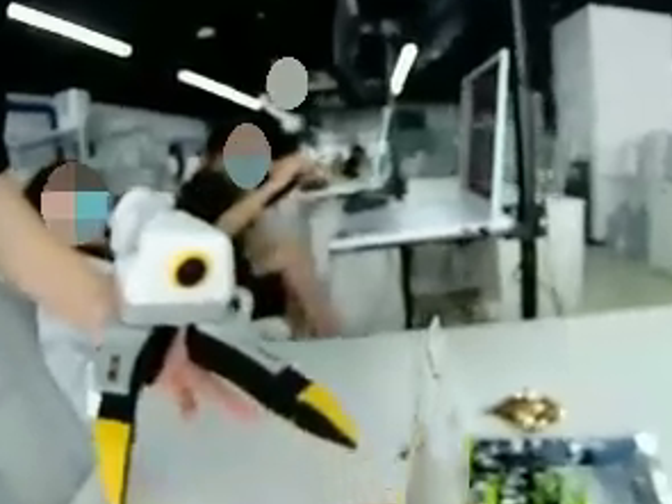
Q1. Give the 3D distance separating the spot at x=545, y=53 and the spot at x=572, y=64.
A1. about 0.55 metres

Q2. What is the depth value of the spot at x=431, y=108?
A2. about 4.33 metres

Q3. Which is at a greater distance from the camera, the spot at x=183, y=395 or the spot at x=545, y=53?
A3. the spot at x=545, y=53

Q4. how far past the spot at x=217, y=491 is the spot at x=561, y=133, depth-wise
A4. about 4.17 metres

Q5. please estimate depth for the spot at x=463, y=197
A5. about 0.88 metres

